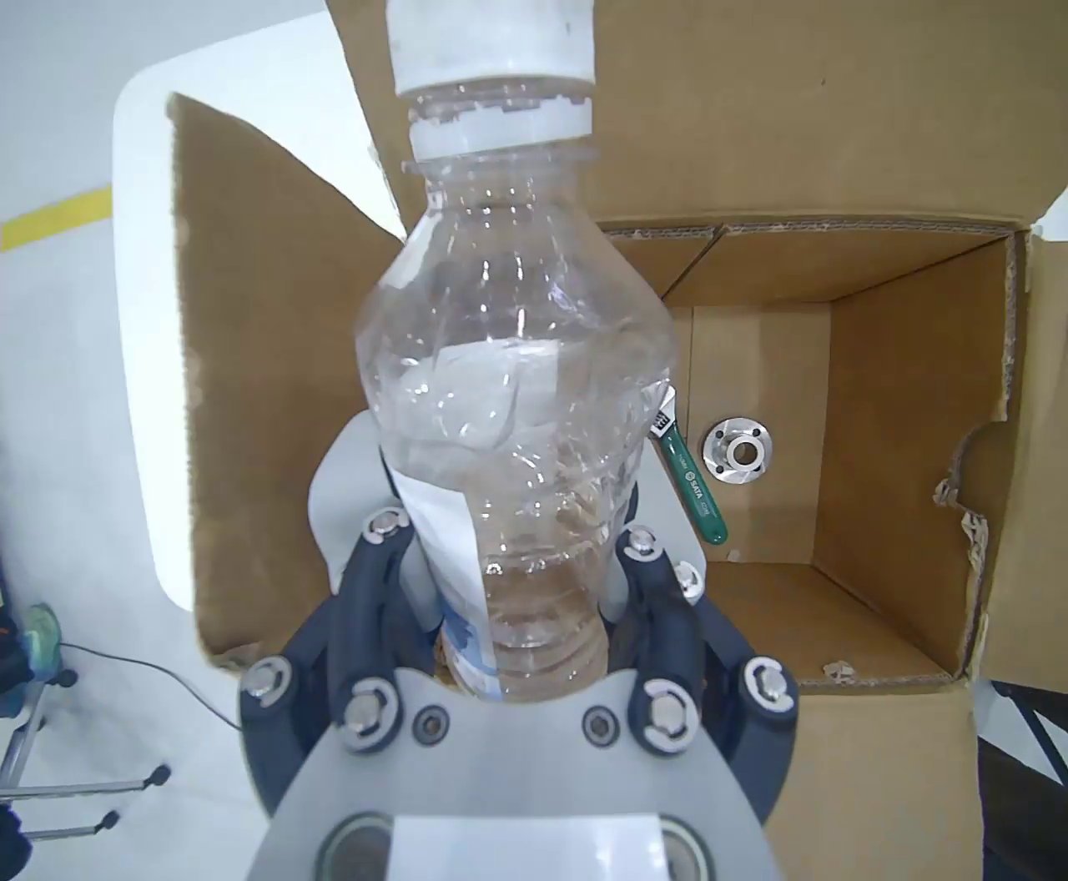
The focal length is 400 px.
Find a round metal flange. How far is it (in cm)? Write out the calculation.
Location: (736, 450)
Endpoints: (702, 450), (772, 450)
Span in pixels = 772 - 702 = 70 px
Physical span ≈ 5.4 cm
Distance from the camera = focal length * physical span / span in pixels = 400 * 5.4 / 70 = 30.9 cm
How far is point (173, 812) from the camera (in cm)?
121.2
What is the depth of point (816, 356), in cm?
30.3
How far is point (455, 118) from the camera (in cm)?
6.4
